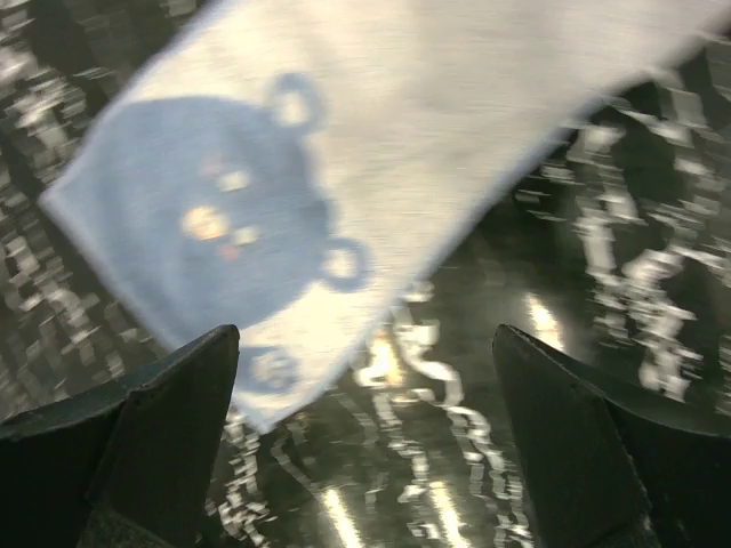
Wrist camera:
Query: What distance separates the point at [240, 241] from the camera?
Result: 30.4 centimeters
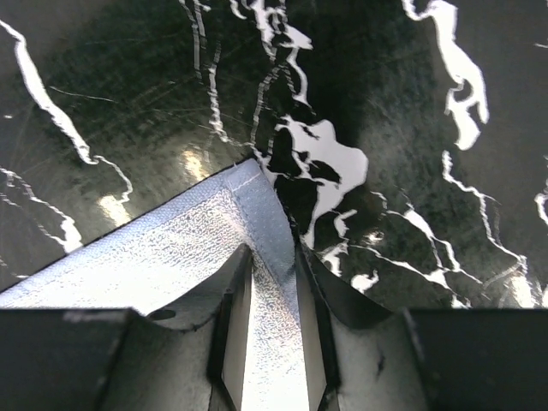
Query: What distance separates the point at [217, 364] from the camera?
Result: 6.6 centimeters
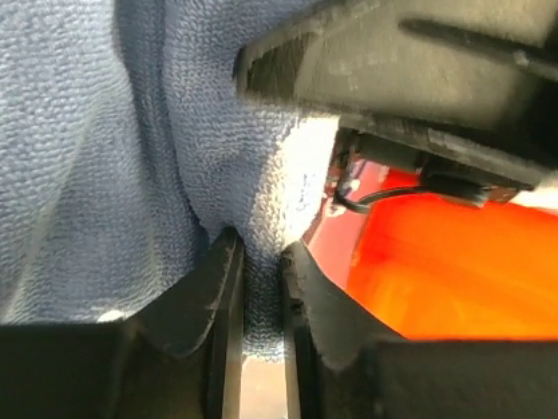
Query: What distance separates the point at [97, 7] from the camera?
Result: 12.2 centimeters
